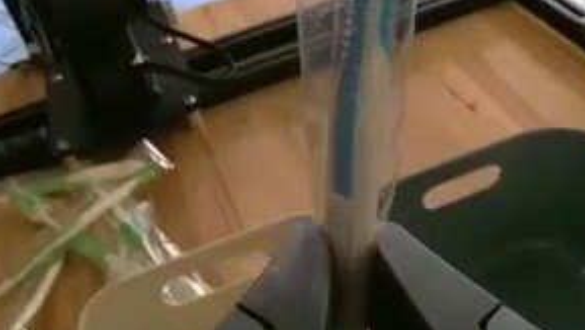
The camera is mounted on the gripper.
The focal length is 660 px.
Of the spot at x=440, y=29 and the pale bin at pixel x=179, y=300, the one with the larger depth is the spot at x=440, y=29.
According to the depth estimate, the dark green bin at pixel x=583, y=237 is 37 centimeters from the camera.
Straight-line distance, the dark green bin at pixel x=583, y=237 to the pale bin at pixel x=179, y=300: 23 centimeters.
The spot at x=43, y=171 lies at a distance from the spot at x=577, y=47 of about 44 centimeters.
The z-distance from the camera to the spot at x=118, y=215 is 45 centimeters.
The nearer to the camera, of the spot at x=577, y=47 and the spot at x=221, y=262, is the spot at x=221, y=262.
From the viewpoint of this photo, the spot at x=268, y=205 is 46 centimeters away.
